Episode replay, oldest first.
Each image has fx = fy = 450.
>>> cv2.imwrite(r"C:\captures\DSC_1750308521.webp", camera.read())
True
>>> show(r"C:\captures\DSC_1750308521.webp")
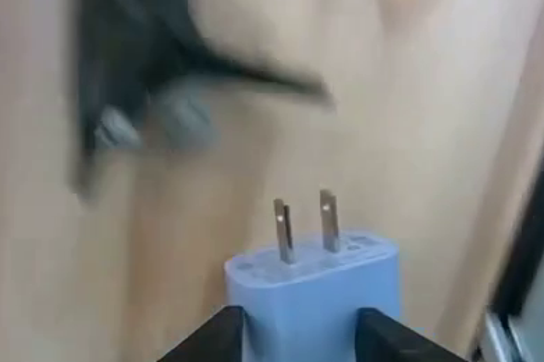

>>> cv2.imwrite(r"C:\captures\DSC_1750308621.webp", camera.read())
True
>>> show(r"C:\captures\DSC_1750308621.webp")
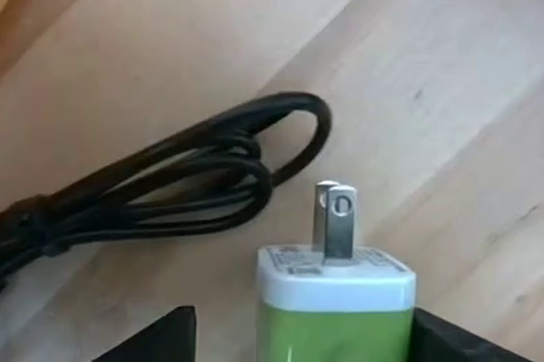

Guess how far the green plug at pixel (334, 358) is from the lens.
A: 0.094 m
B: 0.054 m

A

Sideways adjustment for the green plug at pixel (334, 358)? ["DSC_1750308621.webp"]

right by 0.006 m

